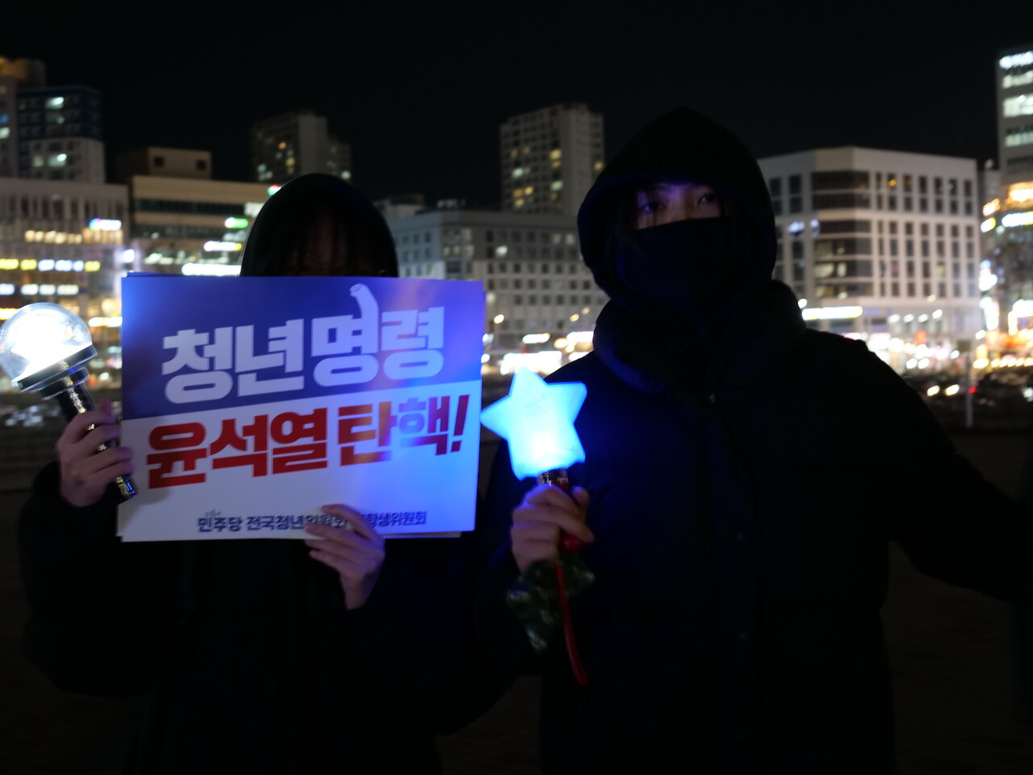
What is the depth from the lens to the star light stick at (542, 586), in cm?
150.0
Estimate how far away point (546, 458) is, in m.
1.472
